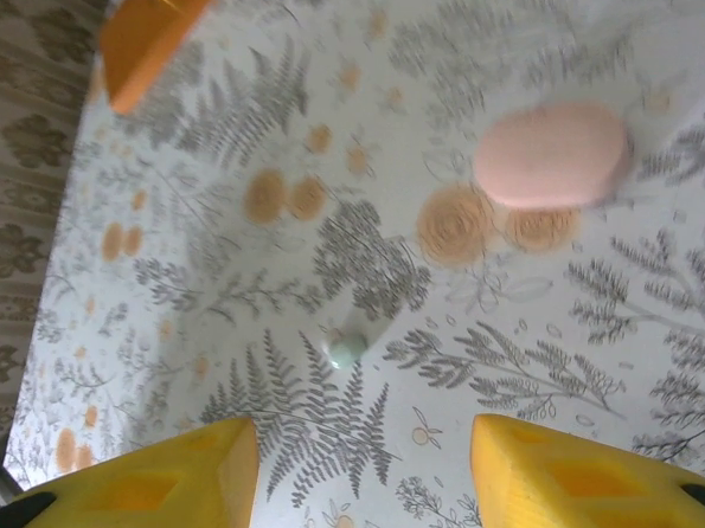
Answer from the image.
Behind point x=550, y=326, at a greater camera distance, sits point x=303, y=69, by 12.4 cm.
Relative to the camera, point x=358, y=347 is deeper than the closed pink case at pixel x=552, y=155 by 6.6 cm.
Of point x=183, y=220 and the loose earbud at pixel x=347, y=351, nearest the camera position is the loose earbud at pixel x=347, y=351.
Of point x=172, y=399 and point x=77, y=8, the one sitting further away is point x=77, y=8.
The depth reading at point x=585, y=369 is 18.5 cm.
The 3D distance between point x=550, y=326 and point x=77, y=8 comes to 70.3 cm.
